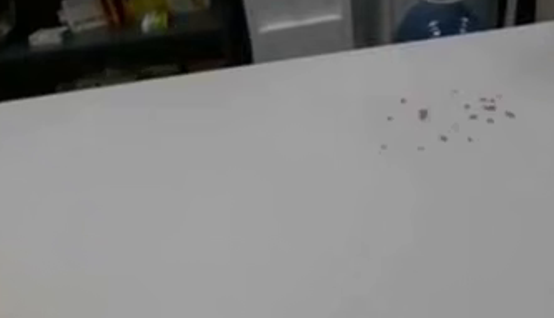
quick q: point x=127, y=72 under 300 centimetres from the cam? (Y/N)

Y

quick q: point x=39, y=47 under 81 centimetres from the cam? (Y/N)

N

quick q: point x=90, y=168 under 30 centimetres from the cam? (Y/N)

N

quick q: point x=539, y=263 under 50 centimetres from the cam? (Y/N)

Y

